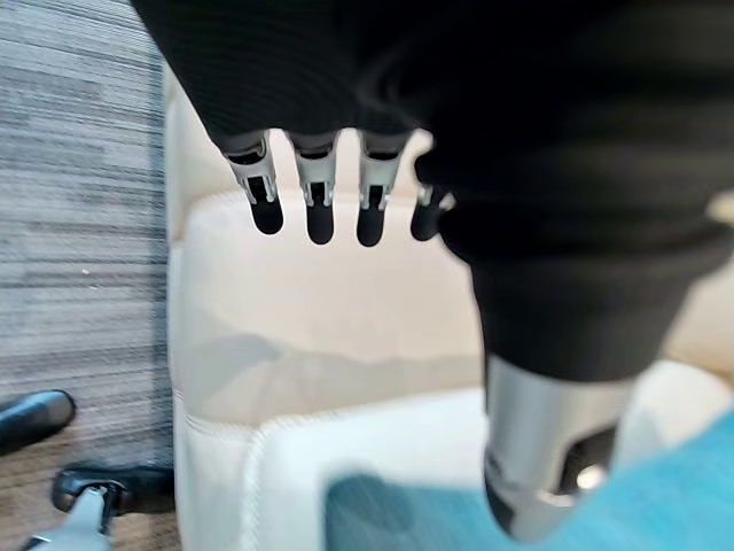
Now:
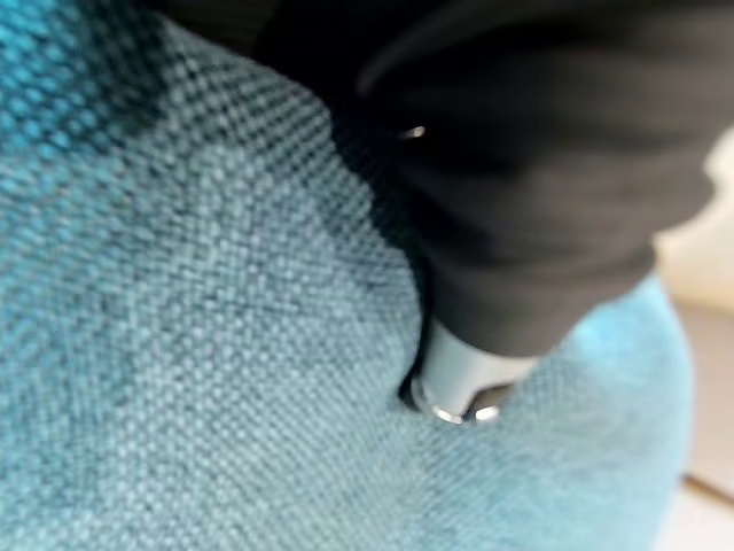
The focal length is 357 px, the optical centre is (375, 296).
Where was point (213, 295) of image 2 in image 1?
out of view
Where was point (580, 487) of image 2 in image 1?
out of view
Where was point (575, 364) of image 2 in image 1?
out of view
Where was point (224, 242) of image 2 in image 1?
out of view
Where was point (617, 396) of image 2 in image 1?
out of view
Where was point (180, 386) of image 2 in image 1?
out of view
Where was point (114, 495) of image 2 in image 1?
out of view
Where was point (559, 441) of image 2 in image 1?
out of view
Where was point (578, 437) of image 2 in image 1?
out of view
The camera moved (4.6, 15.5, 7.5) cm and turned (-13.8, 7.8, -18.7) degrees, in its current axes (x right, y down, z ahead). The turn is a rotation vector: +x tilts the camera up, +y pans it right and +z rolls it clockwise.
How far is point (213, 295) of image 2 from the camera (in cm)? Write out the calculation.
Same point in image 1: out of view, so can't triangulate
Estimated depth ≈ 6.5 cm
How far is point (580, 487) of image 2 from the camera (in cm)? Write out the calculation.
Same point in image 1: out of view, so can't triangulate
Estimated depth ≈ 11.6 cm
